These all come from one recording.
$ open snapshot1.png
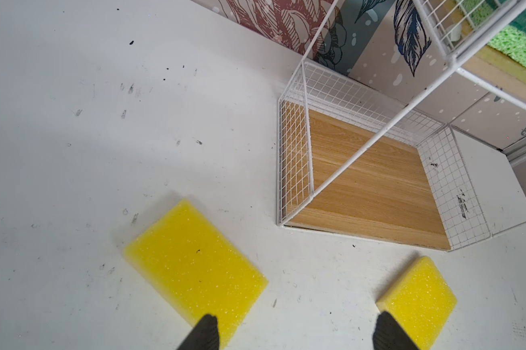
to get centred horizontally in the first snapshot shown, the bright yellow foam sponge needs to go right.
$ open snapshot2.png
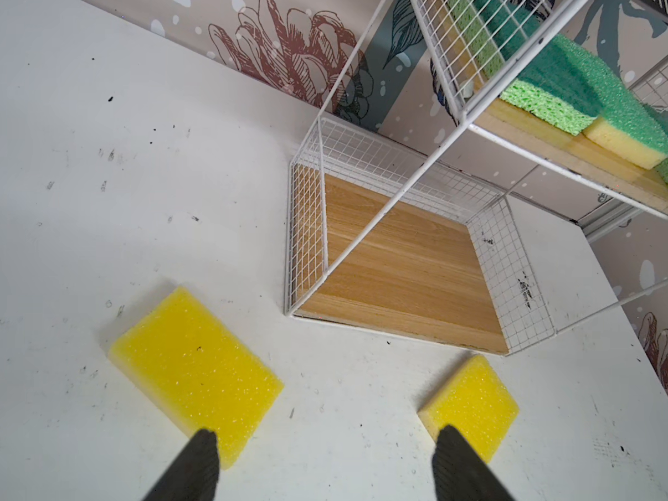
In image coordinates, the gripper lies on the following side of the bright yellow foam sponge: right.
